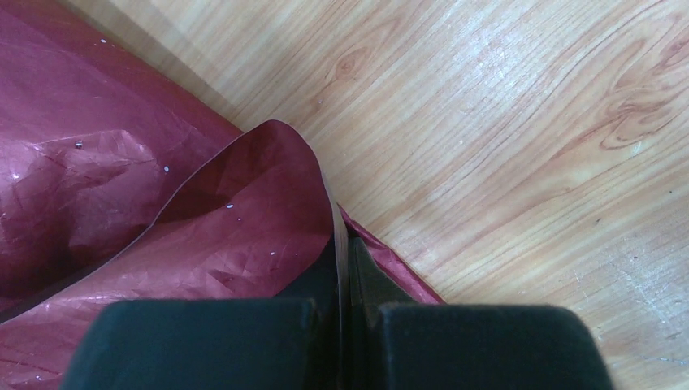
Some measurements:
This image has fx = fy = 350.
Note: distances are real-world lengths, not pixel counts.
The segment joining point (x=435, y=18) and point (x=629, y=113) has a length of 78 millimeters.
In this photo, of point (x=435, y=18) and point (x=413, y=167), the one closer to the camera is point (x=435, y=18).
Measured from the camera, point (x=361, y=135) is 133 millimeters away.
Of point (x=34, y=368) and point (x=629, y=113), the more distant from the viewpoint is point (x=34, y=368).
Point (x=365, y=145) has a depth from the camera of 135 millimeters.
The straight-line distance between point (x=413, y=167) and point (x=365, y=145) is 21 millimeters.
The camera sees point (x=303, y=245) at a depth of 149 millimeters.
